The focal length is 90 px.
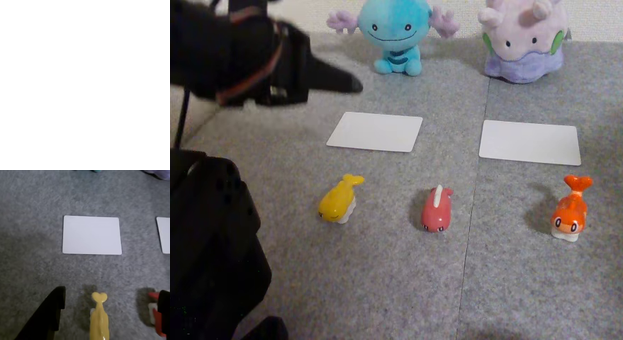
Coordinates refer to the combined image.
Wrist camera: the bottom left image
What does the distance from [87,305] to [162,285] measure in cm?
16.7

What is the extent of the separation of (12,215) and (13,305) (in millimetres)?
201

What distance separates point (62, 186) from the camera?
219 millimetres

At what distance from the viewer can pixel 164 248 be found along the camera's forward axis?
220mm

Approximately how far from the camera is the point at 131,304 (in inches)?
7.41

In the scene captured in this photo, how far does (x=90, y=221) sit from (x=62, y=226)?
67 millimetres

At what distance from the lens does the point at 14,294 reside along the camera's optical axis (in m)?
0.163

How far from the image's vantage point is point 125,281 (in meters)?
0.196

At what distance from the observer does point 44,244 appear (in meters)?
0.189

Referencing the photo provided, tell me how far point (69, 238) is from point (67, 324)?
17.5 cm

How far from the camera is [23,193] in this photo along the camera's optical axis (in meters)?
0.204

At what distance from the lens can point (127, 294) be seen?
192 mm

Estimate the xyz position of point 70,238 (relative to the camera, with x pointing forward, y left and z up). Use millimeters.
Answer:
(197, 34, 37)

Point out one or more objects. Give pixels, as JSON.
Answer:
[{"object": "egg sushi", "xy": [99, 319]}]

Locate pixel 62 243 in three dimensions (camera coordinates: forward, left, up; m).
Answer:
(0.193, 0.051, 0.025)
